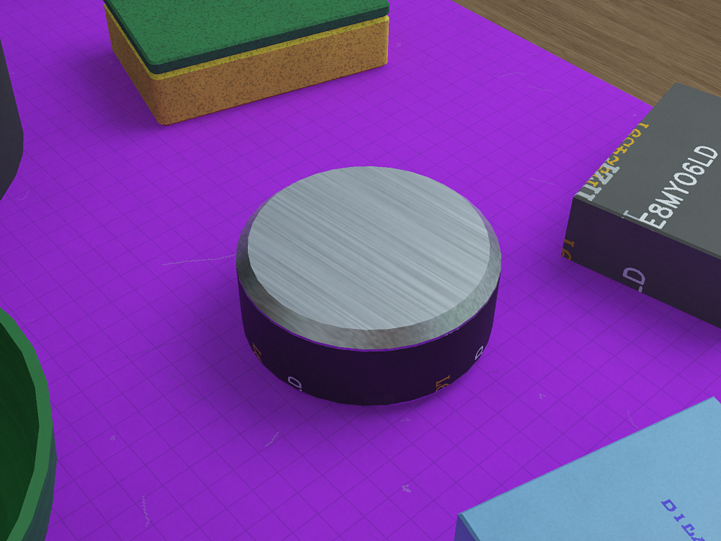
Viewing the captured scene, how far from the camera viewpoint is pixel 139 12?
0.42 meters

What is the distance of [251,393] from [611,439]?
113 mm

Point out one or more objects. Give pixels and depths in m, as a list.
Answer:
- can (367,285): 0.297 m

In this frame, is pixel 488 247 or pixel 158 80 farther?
pixel 158 80

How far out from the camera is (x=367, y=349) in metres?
0.28

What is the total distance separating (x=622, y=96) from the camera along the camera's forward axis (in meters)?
0.43

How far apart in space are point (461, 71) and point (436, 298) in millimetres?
185

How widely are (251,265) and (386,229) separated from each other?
0.05m

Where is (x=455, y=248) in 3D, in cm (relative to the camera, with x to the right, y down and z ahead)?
(3.0, -0.7, 31.0)

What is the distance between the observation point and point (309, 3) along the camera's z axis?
0.43 meters

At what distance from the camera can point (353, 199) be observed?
0.33 metres

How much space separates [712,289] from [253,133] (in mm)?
194

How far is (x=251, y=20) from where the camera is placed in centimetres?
41.6

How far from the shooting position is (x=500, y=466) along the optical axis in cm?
29.2

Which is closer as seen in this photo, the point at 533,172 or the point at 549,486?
the point at 549,486

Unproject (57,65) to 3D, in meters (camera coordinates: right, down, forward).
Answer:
(-0.139, -0.094, 0.448)

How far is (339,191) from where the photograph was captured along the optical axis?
0.33 m

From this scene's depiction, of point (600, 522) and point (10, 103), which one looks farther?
point (10, 103)
